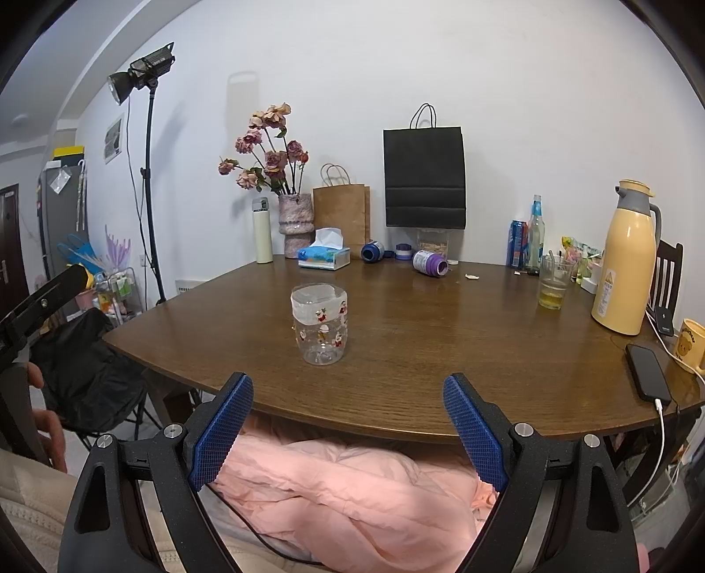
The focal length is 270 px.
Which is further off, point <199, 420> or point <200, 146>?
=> point <200, 146>
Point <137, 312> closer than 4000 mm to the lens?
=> yes
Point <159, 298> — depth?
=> about 1483 mm
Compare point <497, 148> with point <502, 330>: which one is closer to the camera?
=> point <502, 330>
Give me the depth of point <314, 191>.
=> about 929 mm
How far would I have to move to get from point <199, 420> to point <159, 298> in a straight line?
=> about 1858 mm
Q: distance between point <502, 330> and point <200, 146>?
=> about 1416 mm
